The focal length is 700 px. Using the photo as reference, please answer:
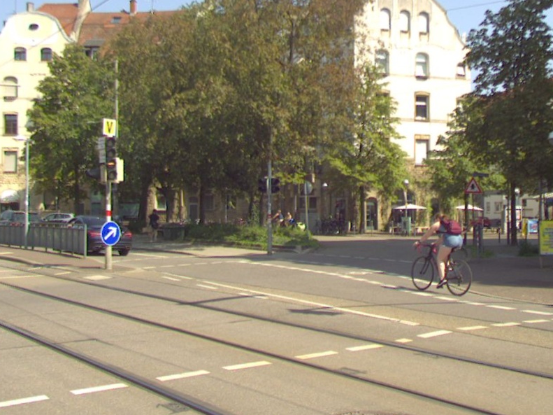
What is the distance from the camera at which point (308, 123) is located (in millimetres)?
33227

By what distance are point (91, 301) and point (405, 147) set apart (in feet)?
152

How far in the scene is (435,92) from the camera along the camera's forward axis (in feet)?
187

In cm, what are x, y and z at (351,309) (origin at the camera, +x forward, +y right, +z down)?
(1088, 117, 154)

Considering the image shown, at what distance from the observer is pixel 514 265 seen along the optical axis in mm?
20231

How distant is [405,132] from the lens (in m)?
56.0

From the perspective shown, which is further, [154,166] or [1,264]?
[154,166]

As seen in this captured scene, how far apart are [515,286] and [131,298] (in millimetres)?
8282

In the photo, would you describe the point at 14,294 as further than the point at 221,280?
No

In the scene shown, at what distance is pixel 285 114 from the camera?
2699 centimetres

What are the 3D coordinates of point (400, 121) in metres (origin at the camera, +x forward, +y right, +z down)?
(55.89, 10.07, -6.75)

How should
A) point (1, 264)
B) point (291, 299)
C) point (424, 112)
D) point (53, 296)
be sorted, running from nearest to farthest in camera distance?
point (291, 299), point (53, 296), point (1, 264), point (424, 112)

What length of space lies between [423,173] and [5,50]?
40.8 m

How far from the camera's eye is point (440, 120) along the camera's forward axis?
56868 millimetres

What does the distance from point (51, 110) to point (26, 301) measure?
41.2 m

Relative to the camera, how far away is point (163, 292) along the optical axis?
13.4 m

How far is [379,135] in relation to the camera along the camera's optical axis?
5544cm

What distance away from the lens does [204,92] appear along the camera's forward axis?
87.1 feet

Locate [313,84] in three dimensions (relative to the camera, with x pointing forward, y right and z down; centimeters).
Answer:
(2995, 160, -515)

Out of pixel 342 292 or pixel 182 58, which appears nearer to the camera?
pixel 342 292

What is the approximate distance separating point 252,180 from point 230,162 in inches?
202

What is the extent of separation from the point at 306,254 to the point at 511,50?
1336cm

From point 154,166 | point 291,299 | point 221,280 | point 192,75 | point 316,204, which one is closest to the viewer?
point 291,299
